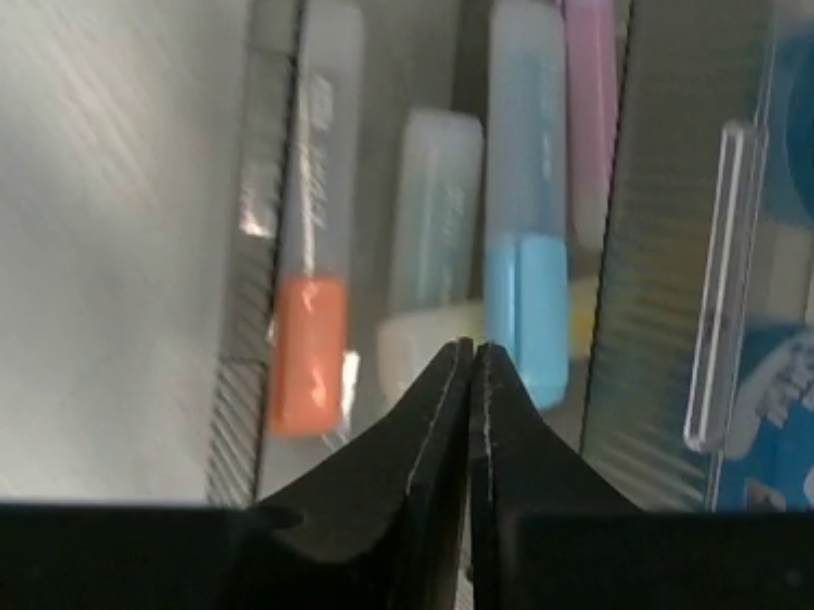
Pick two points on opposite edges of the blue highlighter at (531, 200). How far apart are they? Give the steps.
Physical size ≈ 2.2 cm
Edge pixels: (487, 200), (565, 200)
Size in the image = 565 − 487 = 78 px
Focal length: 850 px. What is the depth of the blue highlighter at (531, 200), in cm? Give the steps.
Distance from the camera = focal length × physical size ÷ size in the image = 850 × 2.2 ÷ 78 = 24.0 cm
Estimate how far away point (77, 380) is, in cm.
26.6
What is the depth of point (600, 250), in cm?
23.6
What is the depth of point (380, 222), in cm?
29.8
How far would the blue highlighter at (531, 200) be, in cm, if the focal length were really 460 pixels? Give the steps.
Distance from the camera = focal length × physical size ÷ size in the image = 460 × 2.2 ÷ 78 = 13.0 cm
